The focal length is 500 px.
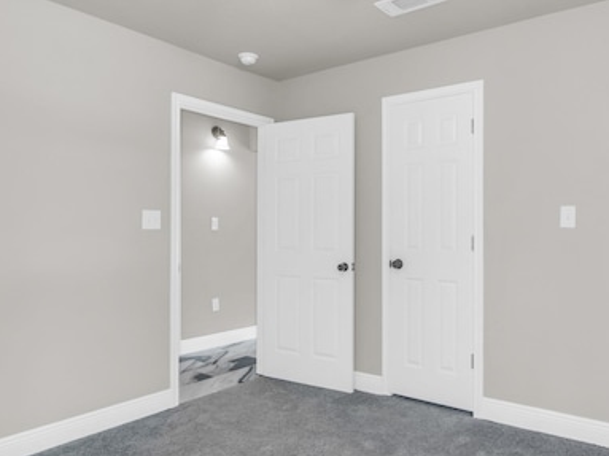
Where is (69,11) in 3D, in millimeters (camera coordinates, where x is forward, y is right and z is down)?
(3016, -1327, -1232)

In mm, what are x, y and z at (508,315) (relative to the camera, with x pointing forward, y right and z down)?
(2968, 1261, 540)

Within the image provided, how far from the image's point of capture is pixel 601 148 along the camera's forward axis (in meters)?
2.63

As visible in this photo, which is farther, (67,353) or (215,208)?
(215,208)

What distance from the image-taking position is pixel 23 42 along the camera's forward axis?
284cm

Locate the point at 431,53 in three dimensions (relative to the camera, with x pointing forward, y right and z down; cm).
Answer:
(335, 87, -119)

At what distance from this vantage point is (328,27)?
3.12m

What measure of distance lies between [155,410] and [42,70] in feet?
7.09

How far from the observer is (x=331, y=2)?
9.09 feet

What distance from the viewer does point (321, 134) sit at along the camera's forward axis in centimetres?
381

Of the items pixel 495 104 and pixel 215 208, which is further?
pixel 215 208

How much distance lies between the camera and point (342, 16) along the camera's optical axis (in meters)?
2.96

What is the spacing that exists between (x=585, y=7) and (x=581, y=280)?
1541 mm

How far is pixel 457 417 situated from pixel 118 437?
6.69ft

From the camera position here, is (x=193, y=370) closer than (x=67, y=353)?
No

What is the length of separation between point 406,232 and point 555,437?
5.12 feet

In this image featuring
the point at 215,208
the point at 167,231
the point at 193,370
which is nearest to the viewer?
the point at 167,231

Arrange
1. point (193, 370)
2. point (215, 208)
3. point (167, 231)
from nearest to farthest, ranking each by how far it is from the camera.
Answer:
point (167, 231), point (193, 370), point (215, 208)

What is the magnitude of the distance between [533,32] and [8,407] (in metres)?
3.58

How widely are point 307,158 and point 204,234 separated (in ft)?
5.49

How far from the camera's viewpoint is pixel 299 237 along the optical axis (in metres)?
3.91

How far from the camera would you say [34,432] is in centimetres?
281

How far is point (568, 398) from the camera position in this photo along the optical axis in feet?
8.94
